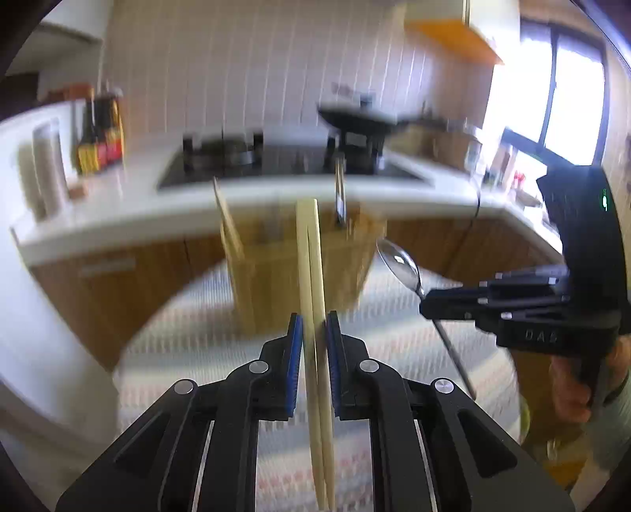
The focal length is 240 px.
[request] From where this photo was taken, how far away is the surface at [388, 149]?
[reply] 104.6 centimetres
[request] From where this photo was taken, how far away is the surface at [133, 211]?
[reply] 31.0 centimetres
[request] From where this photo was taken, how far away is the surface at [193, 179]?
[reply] 42.9 centimetres
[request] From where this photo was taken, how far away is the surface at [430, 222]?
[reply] 62.0 centimetres
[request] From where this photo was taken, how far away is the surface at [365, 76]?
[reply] 81.1 centimetres
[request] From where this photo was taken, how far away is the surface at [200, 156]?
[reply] 53.1 centimetres
